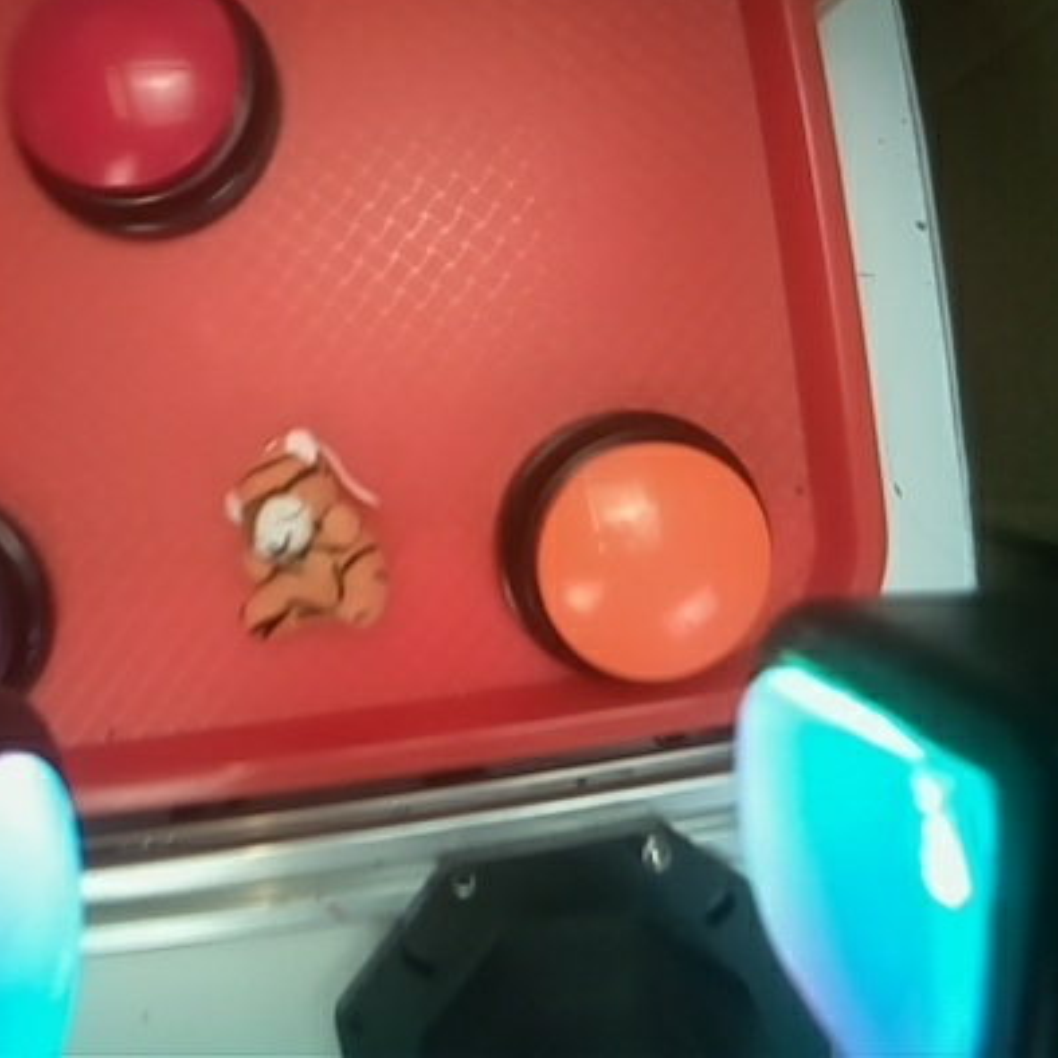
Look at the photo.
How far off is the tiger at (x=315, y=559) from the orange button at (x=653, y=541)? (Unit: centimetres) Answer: It's about 10.0 cm.
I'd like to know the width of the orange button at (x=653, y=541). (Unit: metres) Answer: Roughly 0.070 m.
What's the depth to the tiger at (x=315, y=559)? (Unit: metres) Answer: I'd say 0.267 m.
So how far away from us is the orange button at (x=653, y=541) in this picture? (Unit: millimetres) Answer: Approximately 259 mm.
